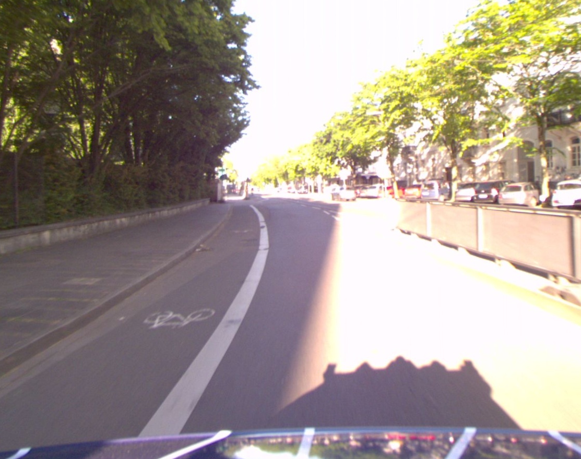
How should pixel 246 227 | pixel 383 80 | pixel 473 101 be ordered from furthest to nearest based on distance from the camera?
pixel 473 101 → pixel 383 80 → pixel 246 227

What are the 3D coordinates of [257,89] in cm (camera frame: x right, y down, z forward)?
(-134, -573, 1912)

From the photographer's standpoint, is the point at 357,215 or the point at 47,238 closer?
the point at 47,238

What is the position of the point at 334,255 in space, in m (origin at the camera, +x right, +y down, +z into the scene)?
(1.05, 0.58, 11.13)

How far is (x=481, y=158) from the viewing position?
134 ft

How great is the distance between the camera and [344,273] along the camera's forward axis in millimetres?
8900

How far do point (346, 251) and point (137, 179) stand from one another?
43.1 ft

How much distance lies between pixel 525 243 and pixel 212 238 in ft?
40.2

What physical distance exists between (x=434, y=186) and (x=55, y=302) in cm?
3486

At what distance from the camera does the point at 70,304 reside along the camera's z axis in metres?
7.10

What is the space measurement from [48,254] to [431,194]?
1257 inches

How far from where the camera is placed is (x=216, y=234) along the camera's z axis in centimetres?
1845

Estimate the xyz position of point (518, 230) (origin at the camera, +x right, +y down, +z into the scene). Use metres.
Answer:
(3.36, 0.01, 6.87)

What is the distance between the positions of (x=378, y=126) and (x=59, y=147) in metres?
34.4

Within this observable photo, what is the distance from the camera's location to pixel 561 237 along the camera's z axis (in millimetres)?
5815

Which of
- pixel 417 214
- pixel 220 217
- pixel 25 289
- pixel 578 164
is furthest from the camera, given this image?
pixel 578 164

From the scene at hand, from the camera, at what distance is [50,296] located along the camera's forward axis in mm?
7652

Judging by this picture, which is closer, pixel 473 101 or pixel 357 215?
pixel 357 215

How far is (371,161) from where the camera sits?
6741 cm

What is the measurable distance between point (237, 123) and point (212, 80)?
671 inches

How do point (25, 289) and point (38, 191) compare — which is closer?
point (25, 289)

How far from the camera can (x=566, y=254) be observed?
573cm

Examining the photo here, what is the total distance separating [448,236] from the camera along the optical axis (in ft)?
31.0
